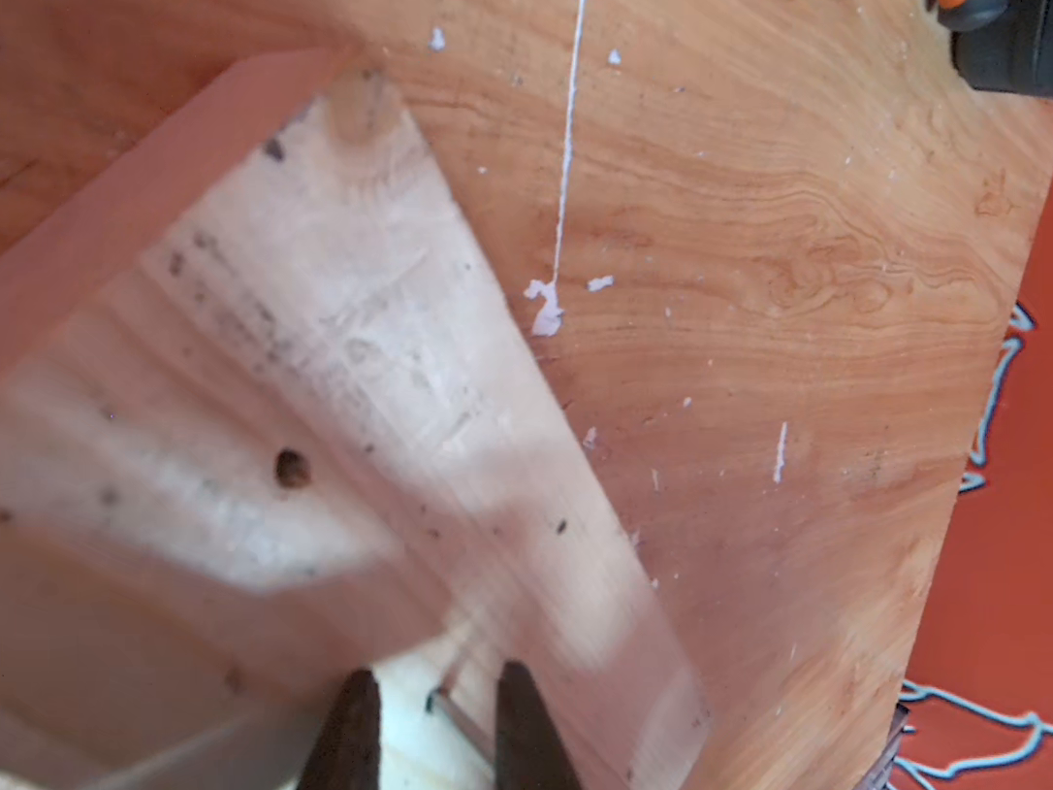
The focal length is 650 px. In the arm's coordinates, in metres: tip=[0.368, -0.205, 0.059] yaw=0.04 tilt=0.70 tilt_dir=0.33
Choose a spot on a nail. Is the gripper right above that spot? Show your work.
Nail: pixel (444, 701)
Spot straight below the gripper: (407, 674)
Gap right in the image ≈ 0.008 m
Gap up in the image ≈ -0.009 m
Image right, in the arm's axes = (cos(yaw), sin(yaw)) = (cos(0.04), sin(0.04)) = (0.999, 0.040)
Image up, in the arm's axes = (-sin(yaw), cos(yaw)) = (-0.040, 0.999)
Move = gap right * image right + gap up * image up = 0.008 * (0.999, 0.040) + (-0.009) * (-0.040, 0.999) = (0.008, -0.009) m
Goal = tip + move = (0.368, -0.205) + (0.008, -0.009) = (0.376, -0.214) m
Distance to move = sqrt(0.008^2 + (-0.009)^2) = 0.012 m
Lined up (within 0.02 m)? 0.012 < 0.02, so yes
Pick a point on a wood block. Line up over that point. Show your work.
Wood block: pixel (257, 331)
Spot straight below the gripper: (407, 674)
Gap right in the image ≈ -0.019 m
Gap up in the image ≈ 0.054 m
Image right, in the arm's axes = (cos(yaw), sin(yaw)) = (cos(0.04), sin(0.04)) = (0.999, 0.040)
Image up, in the arm's axes = (-sin(yaw), cos(yaw)) = (-0.040, 0.999)
Move = gap right * image right + gap up * image up = -0.019 * (0.999, 0.040) + 0.054 * (-0.040, 0.999) = (-0.021, 0.053) m
Goal = tip + move = (0.368, -0.205) + (-0.021, 0.053) = (0.347, -0.152) m
Distance to move = sqrt((-0.021)^2 + 0.053^2) = 0.057 m
Lined up before the move (within 0.02 m)? 0.057 >= 0.02, so no
